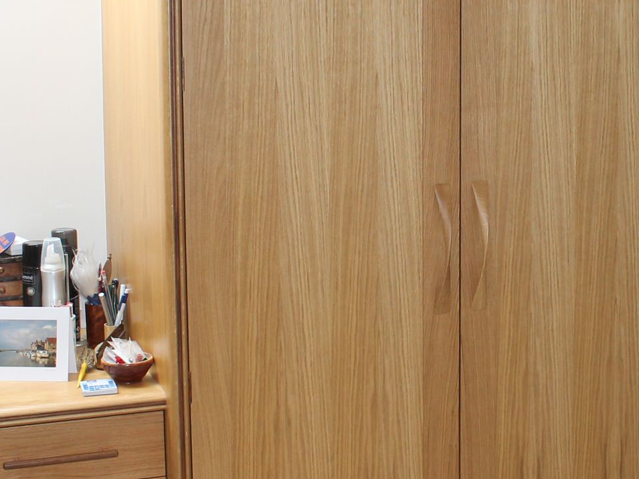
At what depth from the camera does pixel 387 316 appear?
2.21 meters

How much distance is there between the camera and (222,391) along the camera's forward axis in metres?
2.19

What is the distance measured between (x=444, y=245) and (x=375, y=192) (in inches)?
7.3

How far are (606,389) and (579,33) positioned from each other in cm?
80

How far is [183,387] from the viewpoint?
7.08 ft

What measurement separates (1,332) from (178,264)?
0.58 m

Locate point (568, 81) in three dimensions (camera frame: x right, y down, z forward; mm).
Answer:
(533, -336, 2207)

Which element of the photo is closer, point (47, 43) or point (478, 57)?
point (478, 57)

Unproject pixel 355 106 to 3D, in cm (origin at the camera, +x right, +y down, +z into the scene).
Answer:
(7, -27, 212)

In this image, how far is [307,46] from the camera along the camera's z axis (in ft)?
6.85

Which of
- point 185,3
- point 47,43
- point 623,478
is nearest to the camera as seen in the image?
point 185,3

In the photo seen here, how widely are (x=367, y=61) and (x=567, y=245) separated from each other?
1.97 feet

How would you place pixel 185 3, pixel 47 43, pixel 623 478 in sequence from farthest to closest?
1. pixel 47 43
2. pixel 623 478
3. pixel 185 3

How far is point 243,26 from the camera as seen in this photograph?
6.76ft

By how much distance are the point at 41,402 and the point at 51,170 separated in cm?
84

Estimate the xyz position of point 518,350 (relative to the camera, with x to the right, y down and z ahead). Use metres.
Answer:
(0.43, 0.24, 2.29)

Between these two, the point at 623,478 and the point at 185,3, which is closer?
the point at 185,3

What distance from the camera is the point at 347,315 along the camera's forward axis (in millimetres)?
2197

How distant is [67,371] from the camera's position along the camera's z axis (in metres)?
2.44

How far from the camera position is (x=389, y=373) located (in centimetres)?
224

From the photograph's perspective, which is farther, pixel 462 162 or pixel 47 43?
pixel 47 43

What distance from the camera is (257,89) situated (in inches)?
82.1

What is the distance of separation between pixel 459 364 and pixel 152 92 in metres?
0.85
